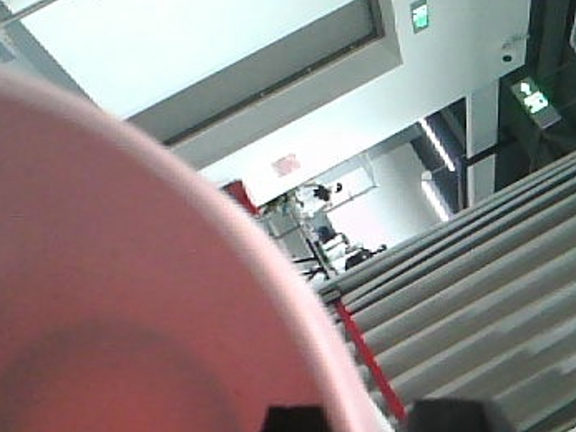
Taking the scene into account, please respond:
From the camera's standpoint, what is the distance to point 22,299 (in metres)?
0.16

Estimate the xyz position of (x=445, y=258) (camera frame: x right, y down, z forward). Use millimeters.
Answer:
(762, 204, 3895)

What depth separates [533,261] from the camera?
3.74 metres

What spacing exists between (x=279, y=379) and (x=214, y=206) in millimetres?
49

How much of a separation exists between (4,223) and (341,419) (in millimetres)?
80

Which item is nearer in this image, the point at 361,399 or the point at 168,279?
the point at 361,399

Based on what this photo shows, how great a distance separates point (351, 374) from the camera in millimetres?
95

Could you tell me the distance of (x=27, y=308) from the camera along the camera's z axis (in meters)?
0.16

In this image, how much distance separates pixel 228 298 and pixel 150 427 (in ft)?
0.12

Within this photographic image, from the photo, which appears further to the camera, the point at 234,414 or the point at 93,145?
the point at 234,414

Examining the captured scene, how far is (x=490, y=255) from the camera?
3.81 meters

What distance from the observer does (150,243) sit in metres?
0.14

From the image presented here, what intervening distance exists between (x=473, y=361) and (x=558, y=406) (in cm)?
41.8

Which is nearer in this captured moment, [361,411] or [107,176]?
[361,411]

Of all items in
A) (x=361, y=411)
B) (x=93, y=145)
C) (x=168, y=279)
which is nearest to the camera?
(x=361, y=411)

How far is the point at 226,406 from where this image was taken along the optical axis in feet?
0.50

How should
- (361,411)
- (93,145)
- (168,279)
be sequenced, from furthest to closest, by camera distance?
(168,279), (93,145), (361,411)

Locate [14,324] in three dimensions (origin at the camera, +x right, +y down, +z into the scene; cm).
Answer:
(-5.1, 2.0, 15.8)

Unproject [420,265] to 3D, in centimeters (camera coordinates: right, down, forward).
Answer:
(64.2, 23.7, 390.4)

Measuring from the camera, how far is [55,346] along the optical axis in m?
0.16

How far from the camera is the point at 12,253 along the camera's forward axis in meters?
0.15

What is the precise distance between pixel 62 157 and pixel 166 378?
49 mm

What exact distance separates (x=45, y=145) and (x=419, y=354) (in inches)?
147.29
